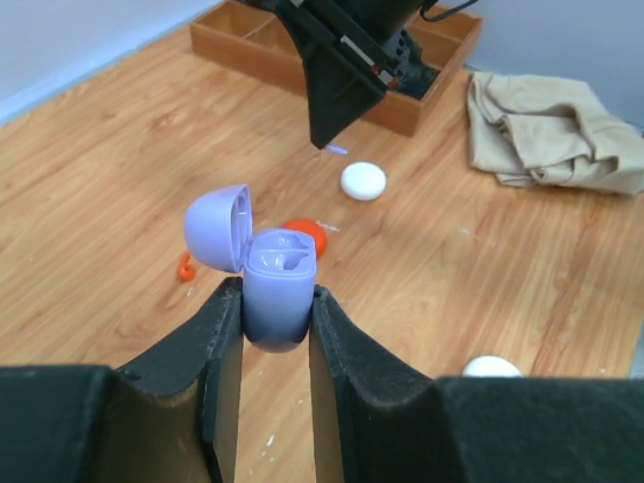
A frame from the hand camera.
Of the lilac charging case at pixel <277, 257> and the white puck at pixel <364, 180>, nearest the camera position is the lilac charging case.
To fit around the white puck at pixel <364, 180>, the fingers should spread 49 millimeters.
